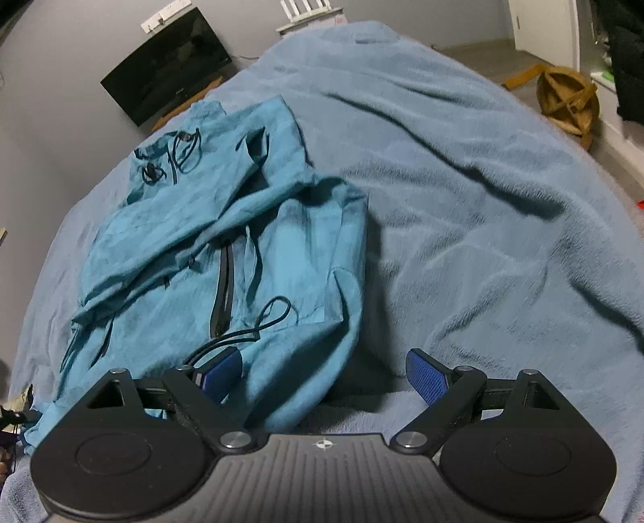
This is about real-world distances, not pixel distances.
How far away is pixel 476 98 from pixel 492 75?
1.86 m

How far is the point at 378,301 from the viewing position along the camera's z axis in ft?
0.96

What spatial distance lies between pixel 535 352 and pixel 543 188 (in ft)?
0.55

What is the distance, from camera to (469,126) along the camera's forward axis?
35.9cm

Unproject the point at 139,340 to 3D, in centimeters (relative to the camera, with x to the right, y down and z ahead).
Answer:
(-28.3, 8.8, 39.8)

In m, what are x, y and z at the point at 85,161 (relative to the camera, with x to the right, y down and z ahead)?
(-2.112, -1.061, 1.895)

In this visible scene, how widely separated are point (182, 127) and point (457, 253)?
0.72 meters

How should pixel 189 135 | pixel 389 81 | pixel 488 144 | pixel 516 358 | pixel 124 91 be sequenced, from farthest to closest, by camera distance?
pixel 124 91 > pixel 189 135 > pixel 389 81 > pixel 488 144 > pixel 516 358

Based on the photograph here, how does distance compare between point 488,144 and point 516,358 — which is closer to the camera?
point 516,358

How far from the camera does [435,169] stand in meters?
0.35

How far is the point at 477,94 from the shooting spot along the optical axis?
1.233 feet

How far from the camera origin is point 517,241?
0.28 meters

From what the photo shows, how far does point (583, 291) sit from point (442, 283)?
0.15m

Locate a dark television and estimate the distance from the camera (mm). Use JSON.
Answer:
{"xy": [169, 64], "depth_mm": 1433}

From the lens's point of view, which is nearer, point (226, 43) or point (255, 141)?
point (255, 141)

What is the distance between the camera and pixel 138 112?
5.312 feet

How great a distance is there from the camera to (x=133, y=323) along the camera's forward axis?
435 mm

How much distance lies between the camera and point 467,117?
14.59 inches
